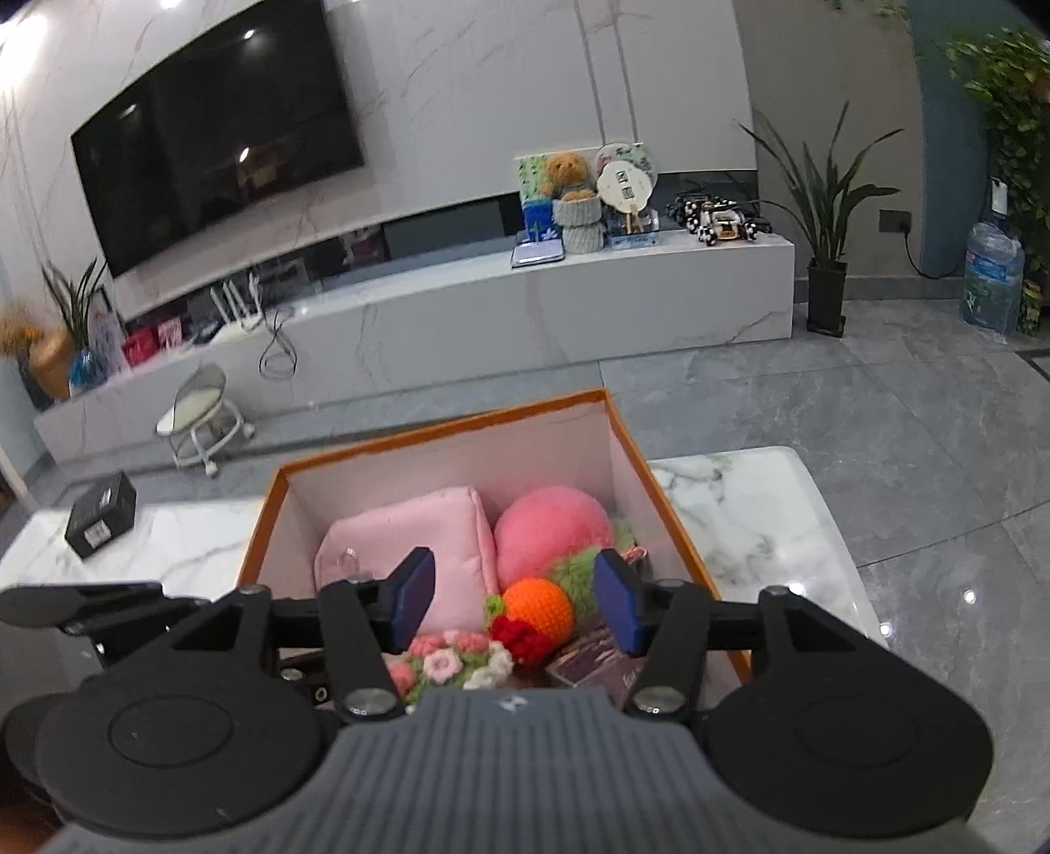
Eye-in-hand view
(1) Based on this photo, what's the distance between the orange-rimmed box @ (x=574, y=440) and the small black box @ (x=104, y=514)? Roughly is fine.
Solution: About 572mm.
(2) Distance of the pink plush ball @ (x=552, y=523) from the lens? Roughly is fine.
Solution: It's roughly 279mm from the lens.
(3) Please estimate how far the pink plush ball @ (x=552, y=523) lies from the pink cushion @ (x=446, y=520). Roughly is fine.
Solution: About 61mm apart.
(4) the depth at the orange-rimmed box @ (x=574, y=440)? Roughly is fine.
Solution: Looks like 302mm.
